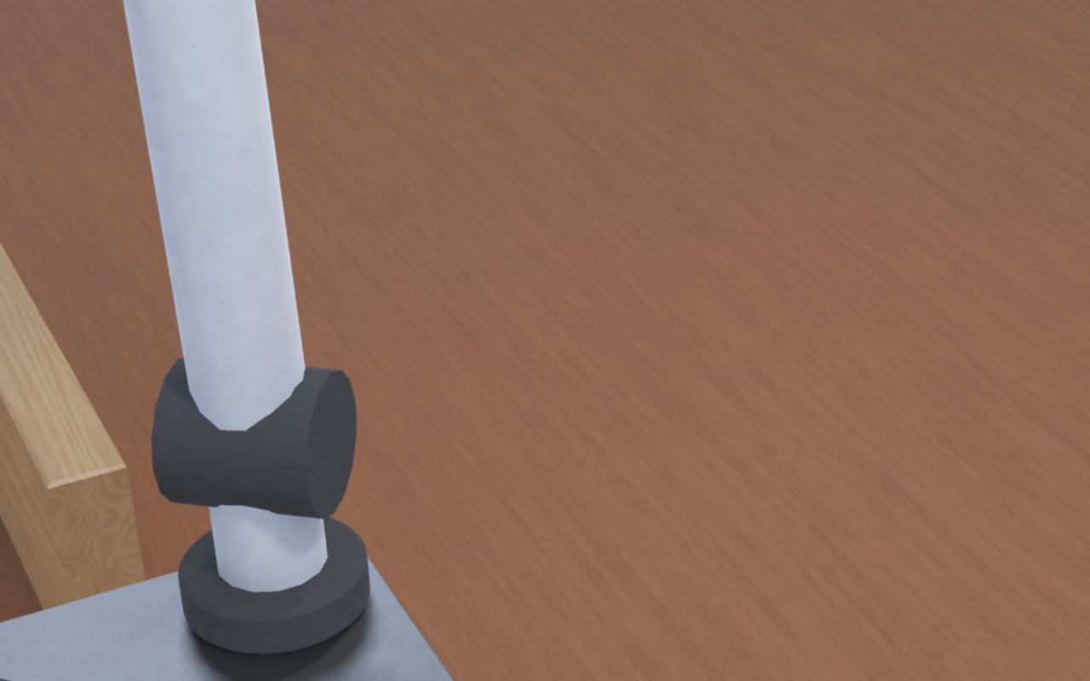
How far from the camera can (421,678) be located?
61.59 inches

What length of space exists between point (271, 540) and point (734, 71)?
2459 mm

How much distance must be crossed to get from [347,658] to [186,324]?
26.1 centimetres

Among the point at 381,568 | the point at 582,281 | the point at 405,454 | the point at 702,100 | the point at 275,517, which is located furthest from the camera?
the point at 702,100

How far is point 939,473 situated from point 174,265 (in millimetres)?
1551

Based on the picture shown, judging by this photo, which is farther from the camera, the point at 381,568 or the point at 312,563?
the point at 381,568

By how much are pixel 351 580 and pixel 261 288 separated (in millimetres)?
239

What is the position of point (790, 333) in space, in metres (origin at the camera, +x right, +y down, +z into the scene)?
(0.332, -0.010, 3.151)

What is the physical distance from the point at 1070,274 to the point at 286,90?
1.391 meters

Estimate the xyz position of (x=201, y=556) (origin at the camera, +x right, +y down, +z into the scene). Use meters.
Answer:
(-0.241, 0.152, 1.639)

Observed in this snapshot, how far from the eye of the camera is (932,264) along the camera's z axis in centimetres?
329.9

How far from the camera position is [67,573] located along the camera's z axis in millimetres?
2434

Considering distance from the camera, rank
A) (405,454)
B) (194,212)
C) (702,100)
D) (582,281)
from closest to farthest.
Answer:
(194,212)
(405,454)
(582,281)
(702,100)

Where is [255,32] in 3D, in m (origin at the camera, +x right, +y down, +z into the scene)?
(-0.175, -0.186, 1.411)

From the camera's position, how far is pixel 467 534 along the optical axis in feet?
9.107

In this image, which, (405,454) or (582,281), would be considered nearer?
(405,454)

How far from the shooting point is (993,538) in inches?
107.00

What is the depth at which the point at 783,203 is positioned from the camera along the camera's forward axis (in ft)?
11.430

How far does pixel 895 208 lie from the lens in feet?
11.334

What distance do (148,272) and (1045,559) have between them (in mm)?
1397

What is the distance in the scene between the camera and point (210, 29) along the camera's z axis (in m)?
1.380

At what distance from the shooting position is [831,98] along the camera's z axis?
380.3 centimetres

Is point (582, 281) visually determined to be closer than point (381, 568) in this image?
No
